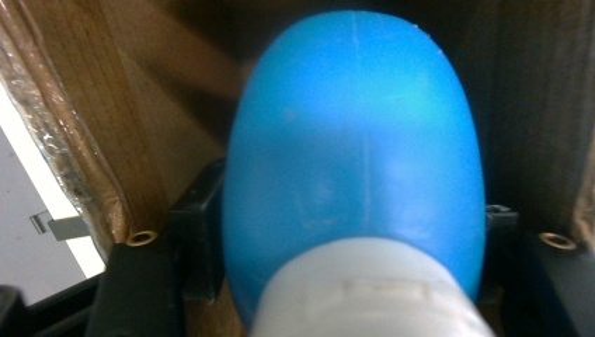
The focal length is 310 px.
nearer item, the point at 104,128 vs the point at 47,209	The point at 104,128
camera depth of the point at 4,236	11.8 in
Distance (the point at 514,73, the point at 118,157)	3.6 in
